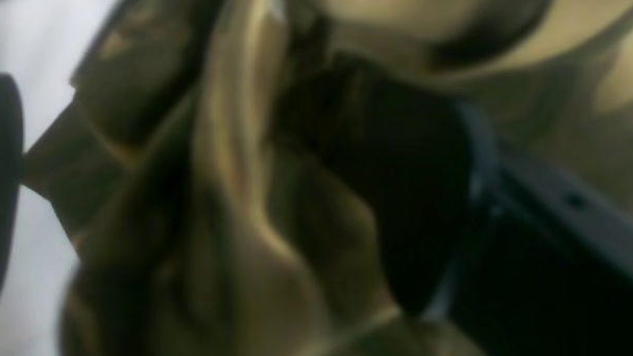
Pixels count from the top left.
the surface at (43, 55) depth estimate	267 mm.
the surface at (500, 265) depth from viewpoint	77 mm.
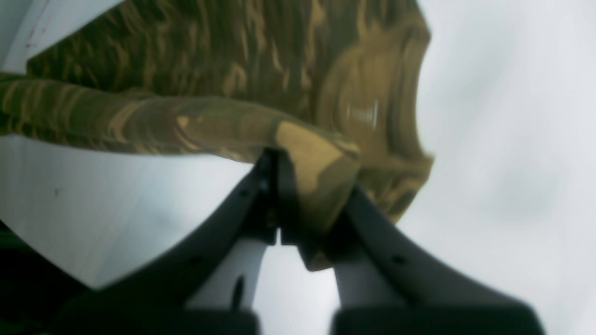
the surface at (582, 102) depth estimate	190 mm.
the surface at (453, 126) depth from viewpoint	218 mm.
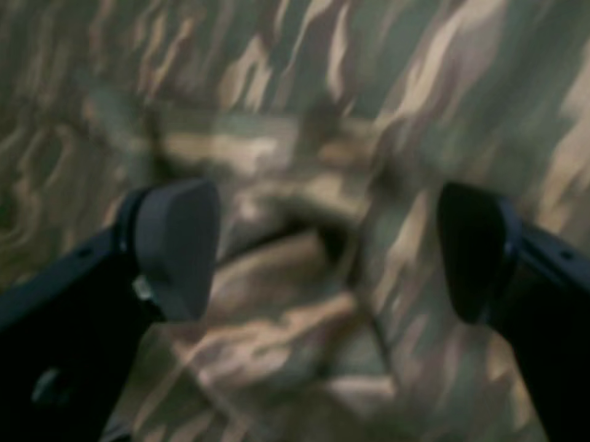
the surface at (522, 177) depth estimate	118 mm.
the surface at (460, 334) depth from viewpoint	131 mm.
